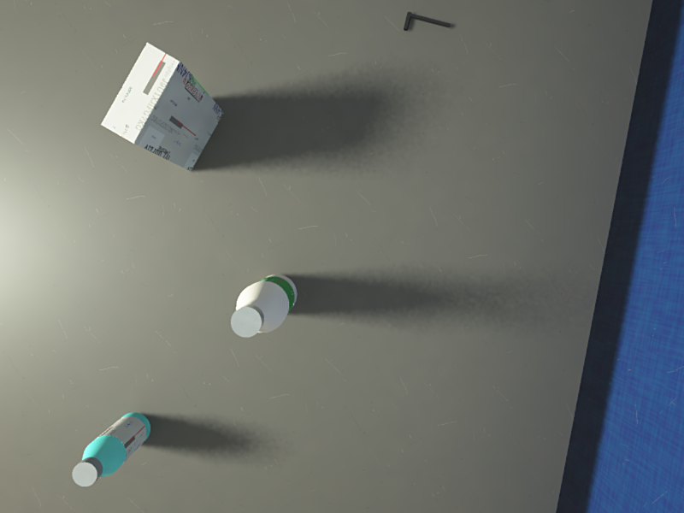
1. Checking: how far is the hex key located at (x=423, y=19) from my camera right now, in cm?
64 cm
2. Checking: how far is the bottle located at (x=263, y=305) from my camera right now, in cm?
47 cm
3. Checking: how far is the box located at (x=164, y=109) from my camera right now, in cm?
49 cm
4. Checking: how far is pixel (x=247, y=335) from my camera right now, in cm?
43 cm
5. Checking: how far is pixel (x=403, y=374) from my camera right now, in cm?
67 cm
